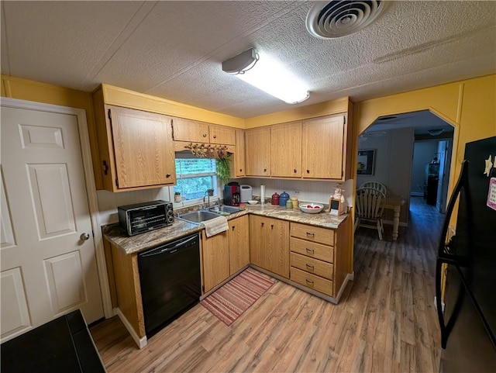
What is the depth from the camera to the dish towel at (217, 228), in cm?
230.1
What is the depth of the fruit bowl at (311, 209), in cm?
255.9
